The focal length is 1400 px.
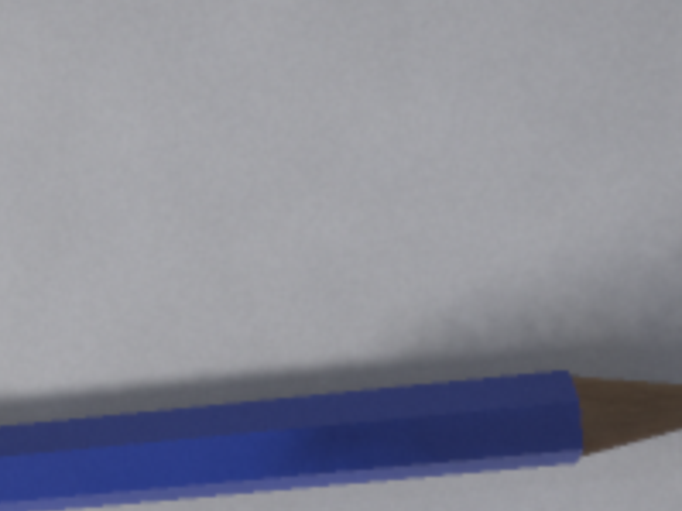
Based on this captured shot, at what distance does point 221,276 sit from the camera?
15.5 centimetres

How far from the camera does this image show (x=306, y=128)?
15.4 cm

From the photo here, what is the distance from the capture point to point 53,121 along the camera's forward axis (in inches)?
6.01

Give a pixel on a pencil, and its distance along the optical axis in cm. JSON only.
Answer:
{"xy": [265, 447], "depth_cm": 14.7}

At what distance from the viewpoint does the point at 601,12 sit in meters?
0.15

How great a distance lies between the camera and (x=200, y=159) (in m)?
0.15

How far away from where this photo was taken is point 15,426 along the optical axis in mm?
150
